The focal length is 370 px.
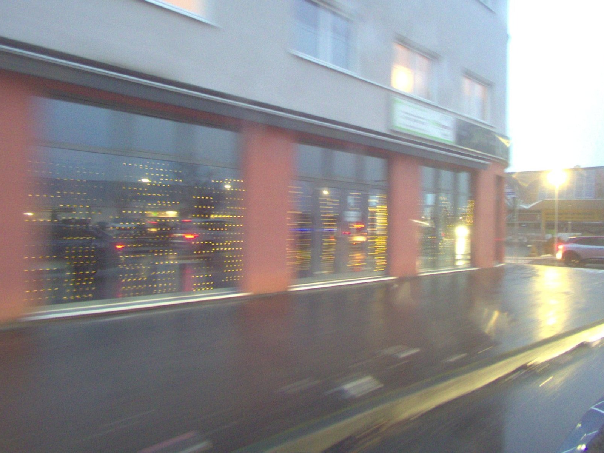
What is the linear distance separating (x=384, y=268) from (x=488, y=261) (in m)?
4.55

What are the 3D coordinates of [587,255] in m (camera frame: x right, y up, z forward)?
(13.56, -1.30, 17.83)

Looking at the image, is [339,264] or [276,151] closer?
[276,151]

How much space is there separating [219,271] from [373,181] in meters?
4.09

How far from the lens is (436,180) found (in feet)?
33.8

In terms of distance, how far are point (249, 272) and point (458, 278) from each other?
5345 millimetres

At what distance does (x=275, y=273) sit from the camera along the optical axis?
6850mm

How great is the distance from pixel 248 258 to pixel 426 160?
5.79 meters

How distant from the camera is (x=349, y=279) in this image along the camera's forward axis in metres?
8.16

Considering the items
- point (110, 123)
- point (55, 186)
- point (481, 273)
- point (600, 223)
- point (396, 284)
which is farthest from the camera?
point (600, 223)

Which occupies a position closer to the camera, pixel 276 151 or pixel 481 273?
pixel 276 151

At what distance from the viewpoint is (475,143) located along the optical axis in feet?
35.8

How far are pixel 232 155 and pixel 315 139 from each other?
1788mm

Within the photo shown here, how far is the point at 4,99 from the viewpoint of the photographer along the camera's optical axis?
14.6 feet

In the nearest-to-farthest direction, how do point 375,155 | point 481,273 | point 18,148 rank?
point 18,148 < point 375,155 < point 481,273

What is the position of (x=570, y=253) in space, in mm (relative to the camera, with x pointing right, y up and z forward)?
(13186, -1290, 18436)

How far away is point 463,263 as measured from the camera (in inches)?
438

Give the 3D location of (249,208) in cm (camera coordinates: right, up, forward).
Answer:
(-91, 30, 653)

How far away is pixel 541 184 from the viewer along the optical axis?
51998mm

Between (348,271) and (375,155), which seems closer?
(348,271)

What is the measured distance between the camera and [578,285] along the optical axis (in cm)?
843

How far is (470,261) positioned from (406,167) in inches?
174

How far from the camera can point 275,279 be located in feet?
22.4
